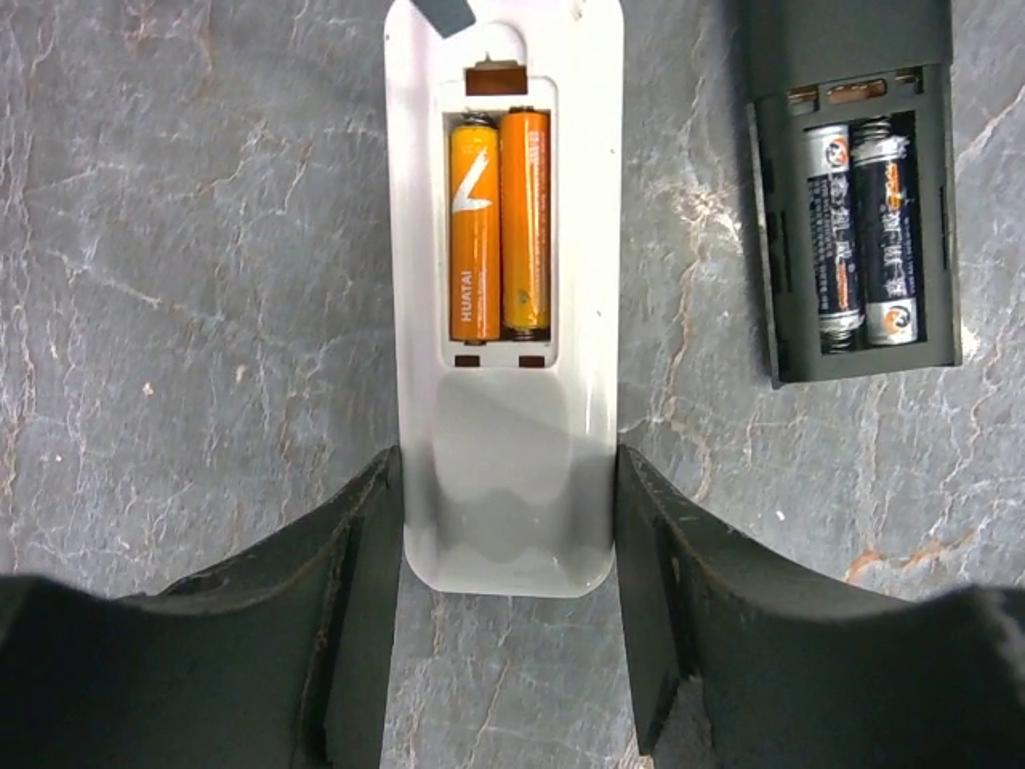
What is the maximum extent of the orange battery at (474, 311)?

4.5 centimeters

